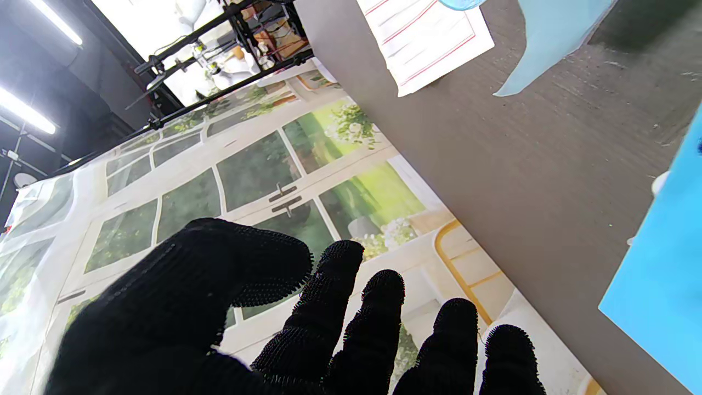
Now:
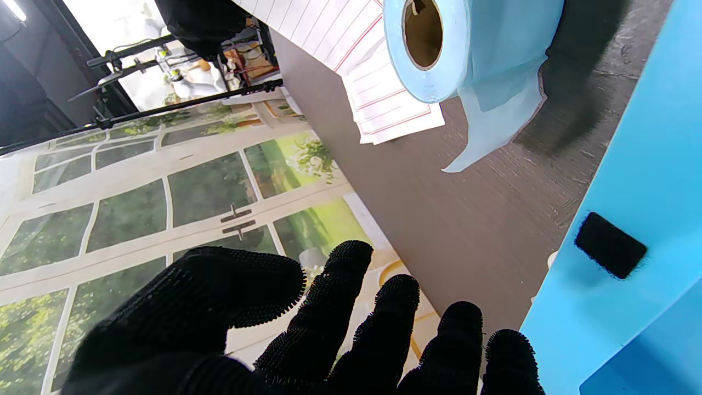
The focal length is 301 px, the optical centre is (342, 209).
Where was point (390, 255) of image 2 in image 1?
[444, 216]
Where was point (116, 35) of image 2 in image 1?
[157, 41]
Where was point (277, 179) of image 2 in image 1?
[318, 152]
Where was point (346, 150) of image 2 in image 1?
[385, 109]
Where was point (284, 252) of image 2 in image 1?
[332, 224]
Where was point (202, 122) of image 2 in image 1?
[241, 108]
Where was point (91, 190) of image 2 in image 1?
[154, 186]
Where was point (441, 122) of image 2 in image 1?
[489, 44]
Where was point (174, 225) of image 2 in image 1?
[228, 209]
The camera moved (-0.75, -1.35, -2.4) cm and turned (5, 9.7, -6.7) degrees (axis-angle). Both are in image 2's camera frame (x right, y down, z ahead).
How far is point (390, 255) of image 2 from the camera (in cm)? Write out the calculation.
Same point in image 1: (444, 216)
Lens distortion: small
With the camera's turn undone = (444, 216) rotated by (-5, -9.7, 6.7) degrees = (387, 250)
Parallax in y = 250 - 255 = -5 px, too small to triangulate
Estimated depth ≈ 59.5 cm
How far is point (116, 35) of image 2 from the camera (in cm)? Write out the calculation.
Same point in image 1: (157, 41)
Lens distortion: small
With the camera's turn undone = (157, 41) rotated by (-5, -9.7, 6.7) degrees = (112, 32)
Parallax in x = 112 - 116 = -4 px, too small to triangulate
Estimated depth ≈ 291.7 cm
